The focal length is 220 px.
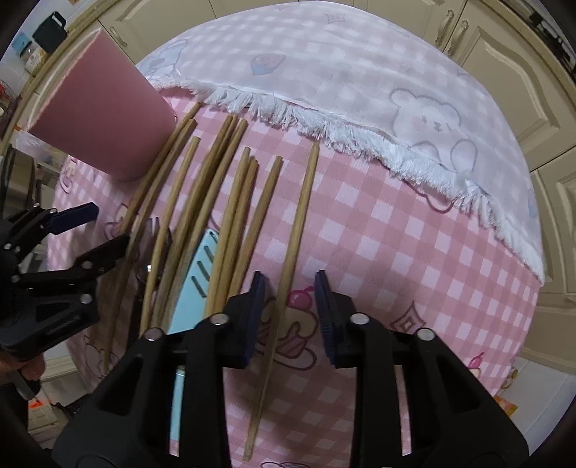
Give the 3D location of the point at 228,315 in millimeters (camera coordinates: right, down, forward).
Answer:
(-25, 39, 83)

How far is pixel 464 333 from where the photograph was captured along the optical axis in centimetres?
10.7

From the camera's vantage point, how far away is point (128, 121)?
10.6cm

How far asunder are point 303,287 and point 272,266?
0.072 feet

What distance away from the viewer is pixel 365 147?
130 mm

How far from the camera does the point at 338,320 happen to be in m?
0.081

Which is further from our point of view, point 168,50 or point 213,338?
point 168,50

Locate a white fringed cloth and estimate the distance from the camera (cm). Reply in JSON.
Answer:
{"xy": [360, 90], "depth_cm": 14.2}

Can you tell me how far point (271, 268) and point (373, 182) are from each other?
0.082m

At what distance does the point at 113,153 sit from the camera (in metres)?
0.112

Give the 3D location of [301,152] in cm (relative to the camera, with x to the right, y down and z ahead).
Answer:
(0.8, -4.5, 14.0)

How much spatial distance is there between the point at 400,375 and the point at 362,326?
80 millimetres

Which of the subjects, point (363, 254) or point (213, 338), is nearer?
point (213, 338)

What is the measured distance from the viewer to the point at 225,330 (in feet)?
0.236

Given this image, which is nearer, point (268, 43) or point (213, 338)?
point (213, 338)

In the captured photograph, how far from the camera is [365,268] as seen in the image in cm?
12.4

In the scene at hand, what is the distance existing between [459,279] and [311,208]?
11.4cm

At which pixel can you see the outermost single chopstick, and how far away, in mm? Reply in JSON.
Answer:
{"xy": [298, 216], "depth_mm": 131}

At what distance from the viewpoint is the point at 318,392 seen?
0.367ft
